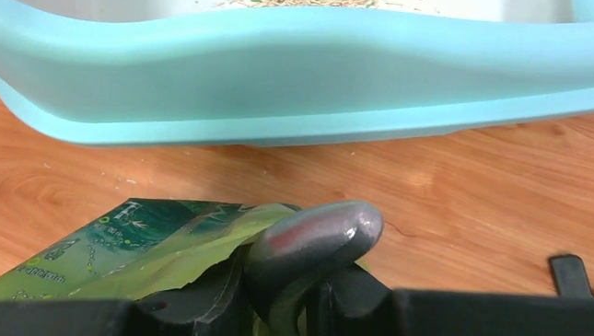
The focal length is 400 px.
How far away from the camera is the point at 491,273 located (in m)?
0.313

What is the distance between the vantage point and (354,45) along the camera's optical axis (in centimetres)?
18.5

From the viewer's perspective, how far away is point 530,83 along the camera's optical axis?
0.224 metres

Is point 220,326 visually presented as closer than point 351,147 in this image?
Yes

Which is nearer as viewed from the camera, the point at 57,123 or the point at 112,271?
the point at 112,271

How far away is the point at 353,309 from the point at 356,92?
163 millimetres

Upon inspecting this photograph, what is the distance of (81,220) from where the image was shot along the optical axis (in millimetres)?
328

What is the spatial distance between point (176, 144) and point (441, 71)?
15.6 centimetres

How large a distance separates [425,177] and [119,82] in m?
0.239

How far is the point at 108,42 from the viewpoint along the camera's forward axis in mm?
177

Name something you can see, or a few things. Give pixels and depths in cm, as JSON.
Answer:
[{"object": "litter box", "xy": [306, 69], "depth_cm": 19.7}]

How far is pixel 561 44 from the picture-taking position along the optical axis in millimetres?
211

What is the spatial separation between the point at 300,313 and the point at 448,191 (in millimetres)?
252

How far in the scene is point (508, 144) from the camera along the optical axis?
330mm

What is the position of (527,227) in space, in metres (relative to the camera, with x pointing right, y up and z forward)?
(0.182, -0.048, 0.318)

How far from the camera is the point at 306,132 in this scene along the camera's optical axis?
234 millimetres

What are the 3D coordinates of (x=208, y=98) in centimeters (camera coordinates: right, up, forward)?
(-4.8, 3.8, 21.4)
